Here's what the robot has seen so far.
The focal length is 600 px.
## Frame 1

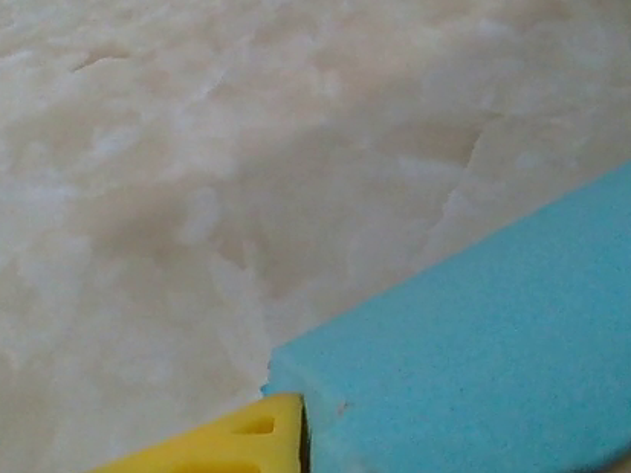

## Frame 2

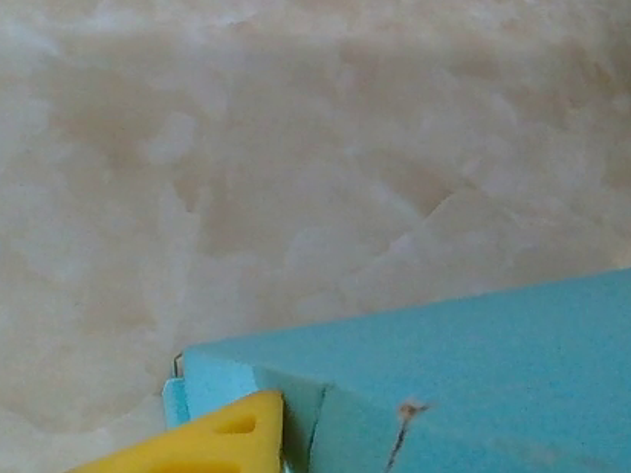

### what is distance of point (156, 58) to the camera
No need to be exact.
23 cm

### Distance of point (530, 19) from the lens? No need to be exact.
32 cm

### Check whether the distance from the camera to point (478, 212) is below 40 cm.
Yes

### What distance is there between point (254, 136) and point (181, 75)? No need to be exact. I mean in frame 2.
4 cm

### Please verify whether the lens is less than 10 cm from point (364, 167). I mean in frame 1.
No

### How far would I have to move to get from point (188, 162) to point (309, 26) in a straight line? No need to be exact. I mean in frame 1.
9 cm

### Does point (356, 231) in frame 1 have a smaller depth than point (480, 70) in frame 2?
Yes

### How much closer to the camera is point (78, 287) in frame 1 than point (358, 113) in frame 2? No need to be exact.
3 cm

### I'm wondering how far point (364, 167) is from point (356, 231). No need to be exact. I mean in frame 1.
3 cm

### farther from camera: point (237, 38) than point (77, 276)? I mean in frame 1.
Yes

